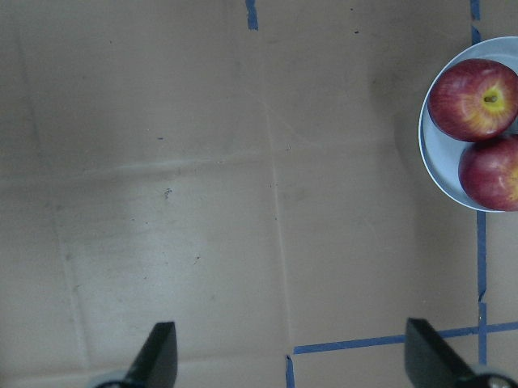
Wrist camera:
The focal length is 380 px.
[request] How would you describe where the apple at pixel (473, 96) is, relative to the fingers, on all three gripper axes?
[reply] right 181 mm; up 128 mm; forward 197 mm
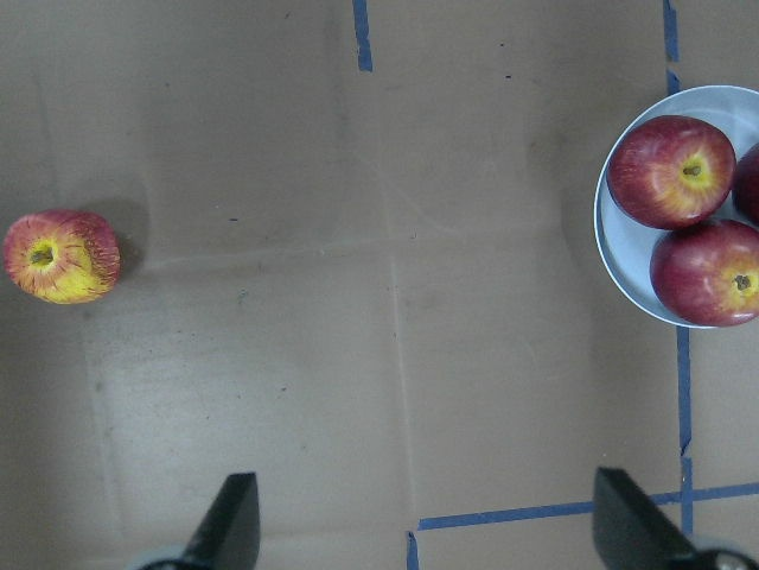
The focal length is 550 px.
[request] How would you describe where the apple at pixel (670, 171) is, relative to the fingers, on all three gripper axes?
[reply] right 177 mm; up 112 mm; forward 218 mm
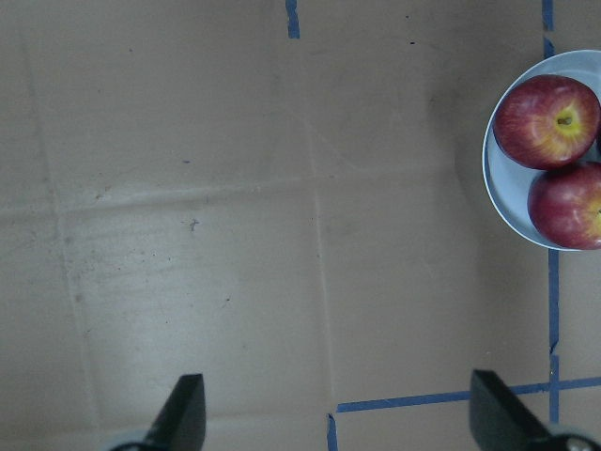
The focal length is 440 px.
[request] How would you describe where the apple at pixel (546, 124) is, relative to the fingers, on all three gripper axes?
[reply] right 181 mm; up 120 mm; forward 202 mm
